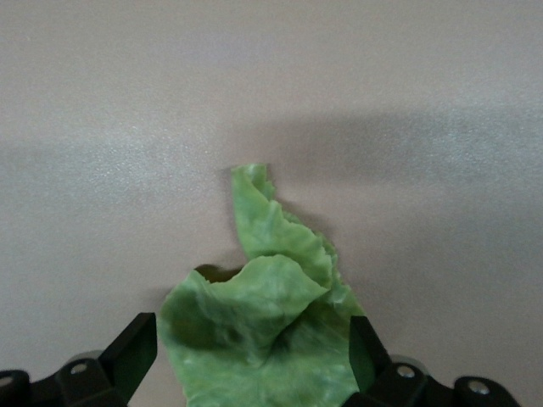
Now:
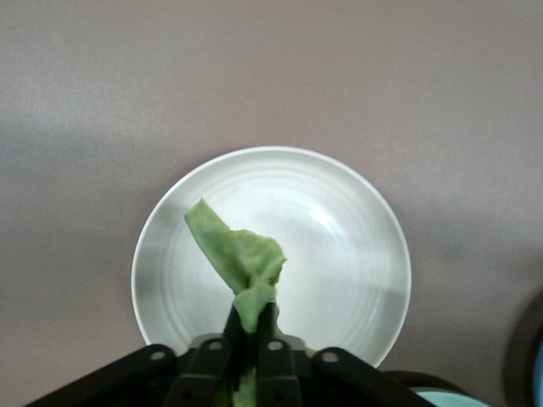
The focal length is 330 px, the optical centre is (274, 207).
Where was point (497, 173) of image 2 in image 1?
out of view
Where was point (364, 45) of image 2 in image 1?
out of view
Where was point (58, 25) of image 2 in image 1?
[438, 175]
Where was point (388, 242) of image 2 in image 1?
out of view
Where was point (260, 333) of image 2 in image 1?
on the gripper
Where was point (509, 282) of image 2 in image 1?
out of view
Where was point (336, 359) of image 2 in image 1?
on the gripper
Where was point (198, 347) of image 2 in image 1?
on the gripper
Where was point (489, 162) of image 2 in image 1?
out of view
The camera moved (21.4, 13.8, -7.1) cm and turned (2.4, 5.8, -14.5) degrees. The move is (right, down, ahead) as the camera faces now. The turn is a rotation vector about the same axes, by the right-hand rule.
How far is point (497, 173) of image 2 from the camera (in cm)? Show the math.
Same point in image 1: out of view, so can't triangulate
Estimated depth: about 25.7 cm
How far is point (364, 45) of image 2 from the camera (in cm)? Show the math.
Same point in image 1: out of view, so can't triangulate
Estimated depth: about 24.2 cm
